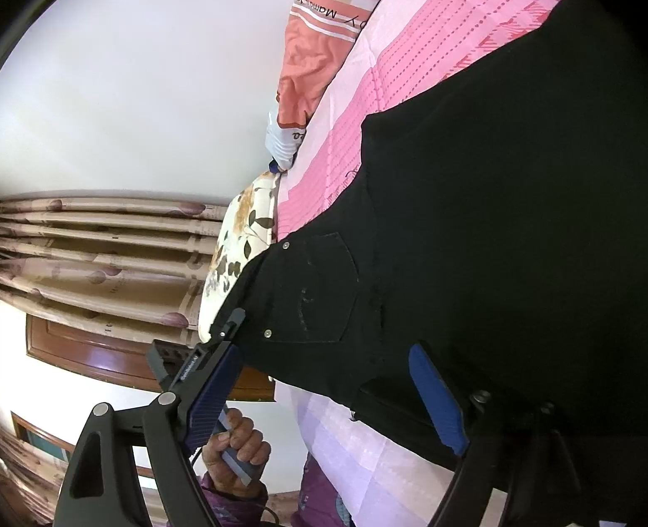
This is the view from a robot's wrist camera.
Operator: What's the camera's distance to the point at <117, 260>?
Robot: Looks like 92.6 centimeters.
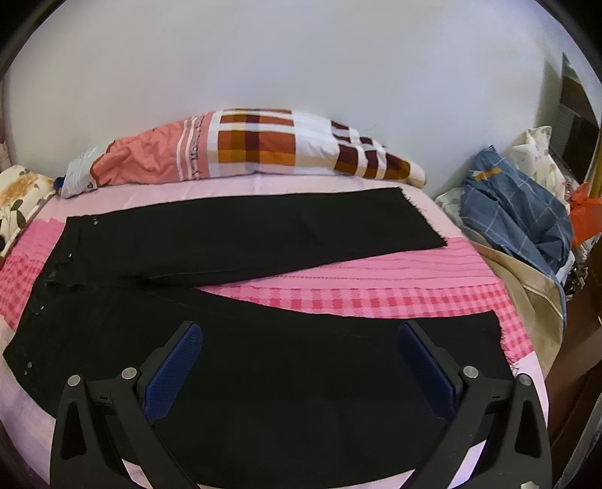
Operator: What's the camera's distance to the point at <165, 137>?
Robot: Looks like 42.7 centimeters.
